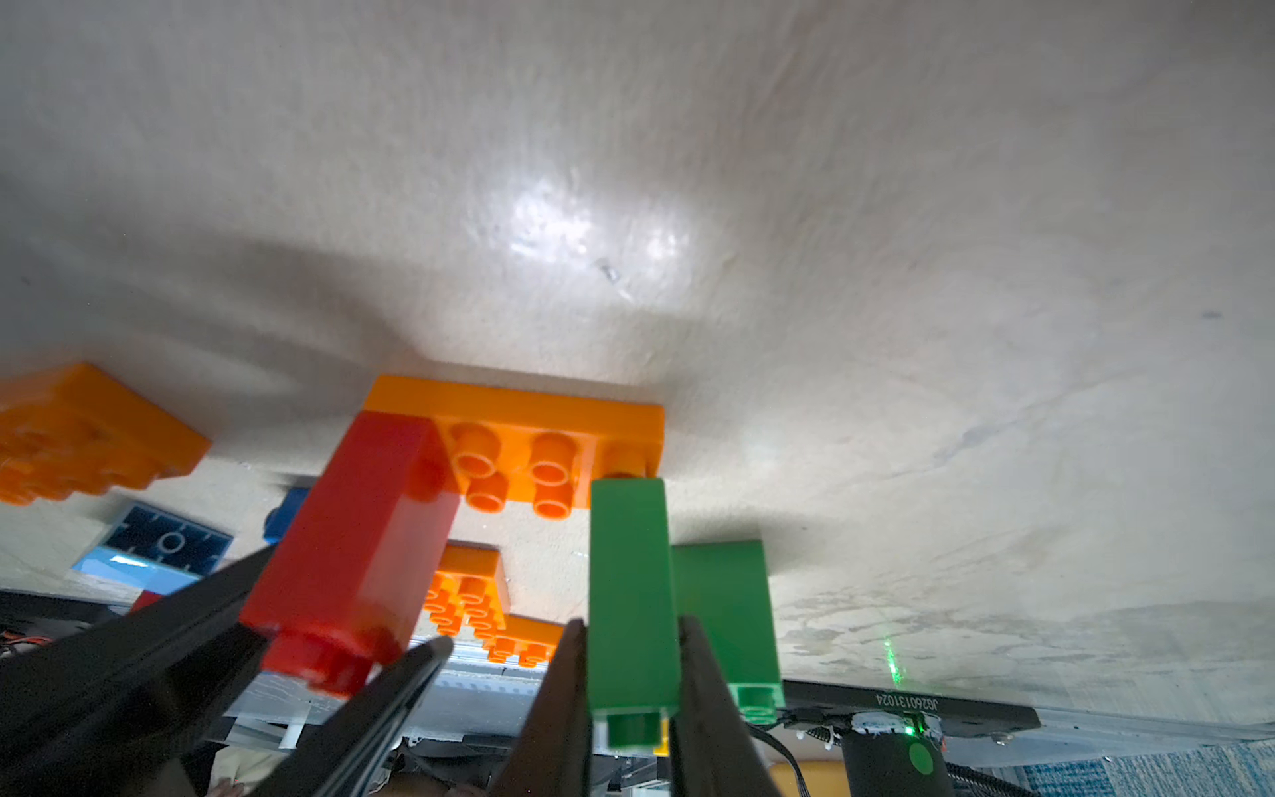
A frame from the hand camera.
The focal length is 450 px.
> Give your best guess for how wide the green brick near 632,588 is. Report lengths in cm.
1.5 cm or so.
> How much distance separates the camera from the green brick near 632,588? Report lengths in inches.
I'd estimate 3.2 in.
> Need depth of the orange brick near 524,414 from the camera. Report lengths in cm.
About 9.7 cm from the camera.
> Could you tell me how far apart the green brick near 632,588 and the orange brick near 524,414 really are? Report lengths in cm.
Close to 4.0 cm.
